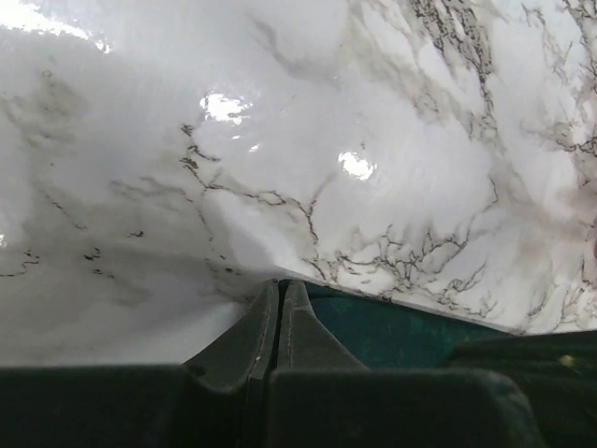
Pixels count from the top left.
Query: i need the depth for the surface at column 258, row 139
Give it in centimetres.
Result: 13.9 centimetres
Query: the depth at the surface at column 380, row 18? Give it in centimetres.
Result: 14.9 centimetres
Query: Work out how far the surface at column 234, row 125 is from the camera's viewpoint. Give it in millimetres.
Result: 134 millimetres
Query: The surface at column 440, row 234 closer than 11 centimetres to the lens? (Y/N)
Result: N
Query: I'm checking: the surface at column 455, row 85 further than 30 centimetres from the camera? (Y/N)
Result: N
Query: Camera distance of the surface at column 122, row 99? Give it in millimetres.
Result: 116 millimetres
